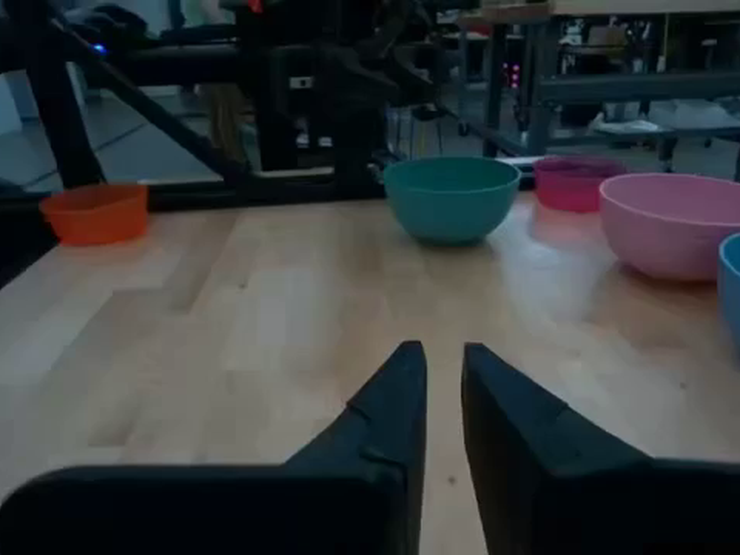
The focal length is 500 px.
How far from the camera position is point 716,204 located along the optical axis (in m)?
0.476

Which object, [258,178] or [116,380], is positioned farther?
[258,178]

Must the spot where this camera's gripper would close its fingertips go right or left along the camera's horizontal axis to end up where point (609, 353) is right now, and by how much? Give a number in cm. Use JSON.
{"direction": "right", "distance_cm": 16.1}

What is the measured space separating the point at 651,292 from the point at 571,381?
16.3cm

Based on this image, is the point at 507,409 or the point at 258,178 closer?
the point at 507,409

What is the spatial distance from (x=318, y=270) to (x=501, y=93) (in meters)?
2.934

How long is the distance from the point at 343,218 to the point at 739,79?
2.607 m

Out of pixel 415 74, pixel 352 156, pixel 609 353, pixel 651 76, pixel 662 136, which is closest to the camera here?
pixel 609 353

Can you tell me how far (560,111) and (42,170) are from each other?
3.520 m

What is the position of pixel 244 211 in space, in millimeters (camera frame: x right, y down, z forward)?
(-169, -88, 684)

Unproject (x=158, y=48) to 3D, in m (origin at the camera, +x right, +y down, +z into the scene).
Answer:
(-0.402, -0.435, 0.962)

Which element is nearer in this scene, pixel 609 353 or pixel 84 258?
pixel 609 353

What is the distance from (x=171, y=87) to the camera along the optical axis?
1.049m

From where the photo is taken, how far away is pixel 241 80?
97.6 centimetres

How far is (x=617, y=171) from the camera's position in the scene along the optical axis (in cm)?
66.6

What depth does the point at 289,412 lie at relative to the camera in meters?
0.323

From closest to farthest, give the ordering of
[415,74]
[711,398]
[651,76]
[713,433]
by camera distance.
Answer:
[713,433]
[711,398]
[415,74]
[651,76]

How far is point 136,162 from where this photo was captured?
3070 millimetres

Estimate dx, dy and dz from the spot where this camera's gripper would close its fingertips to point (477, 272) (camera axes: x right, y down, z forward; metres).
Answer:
(0.091, -0.024, 0.381)

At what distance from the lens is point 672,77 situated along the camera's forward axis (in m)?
2.271

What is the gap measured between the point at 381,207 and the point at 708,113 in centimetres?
276.1

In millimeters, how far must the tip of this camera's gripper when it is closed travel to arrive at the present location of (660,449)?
240

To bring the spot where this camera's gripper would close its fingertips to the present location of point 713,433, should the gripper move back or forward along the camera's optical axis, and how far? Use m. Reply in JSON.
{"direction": "forward", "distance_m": 0.176}

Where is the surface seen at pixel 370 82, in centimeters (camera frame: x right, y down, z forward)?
(0.1, -18.0, 46.4)

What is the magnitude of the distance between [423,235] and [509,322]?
16.7 centimetres

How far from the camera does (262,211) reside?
26.77 inches

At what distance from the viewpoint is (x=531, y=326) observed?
397 mm
